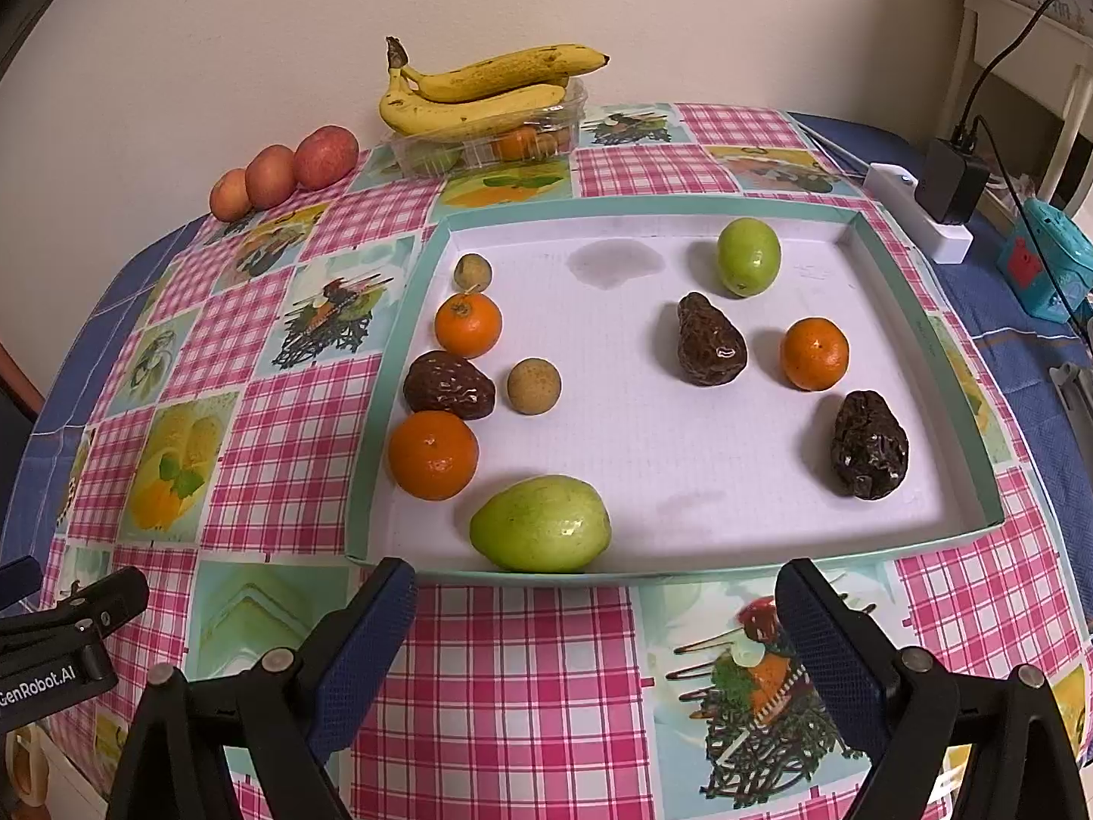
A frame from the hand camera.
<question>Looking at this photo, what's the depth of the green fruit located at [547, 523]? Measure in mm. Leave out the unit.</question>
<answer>159</answer>
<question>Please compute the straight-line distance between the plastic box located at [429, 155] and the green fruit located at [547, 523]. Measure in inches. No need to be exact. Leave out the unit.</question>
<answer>14</answer>
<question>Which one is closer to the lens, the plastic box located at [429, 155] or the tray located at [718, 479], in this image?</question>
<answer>tray</answer>
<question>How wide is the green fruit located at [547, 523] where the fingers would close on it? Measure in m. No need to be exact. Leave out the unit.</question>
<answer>0.03</answer>
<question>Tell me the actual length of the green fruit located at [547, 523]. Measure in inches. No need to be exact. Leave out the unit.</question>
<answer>2</answer>
